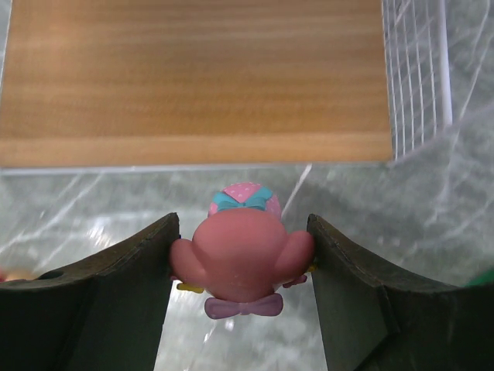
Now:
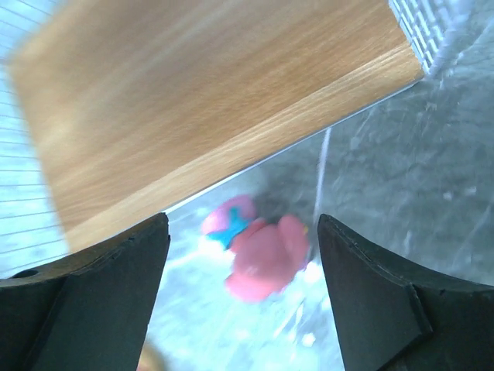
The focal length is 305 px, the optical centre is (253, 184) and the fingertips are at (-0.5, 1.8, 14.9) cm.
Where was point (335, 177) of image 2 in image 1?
[305, 197]
